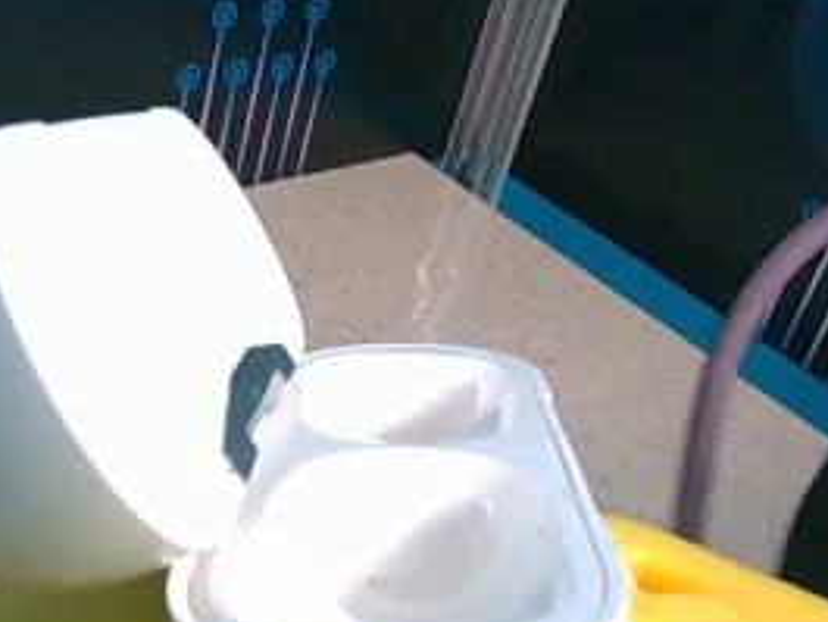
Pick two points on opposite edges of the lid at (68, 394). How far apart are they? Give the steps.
Physical size: about 2.5 cm
Edges: (42, 125), (87, 582)
Apparent size = sqrt((87 - 42)^2 + (582 - 125)^2) = 459 px
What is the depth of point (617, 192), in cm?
88.6
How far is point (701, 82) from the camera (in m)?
0.824
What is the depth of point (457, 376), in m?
0.092
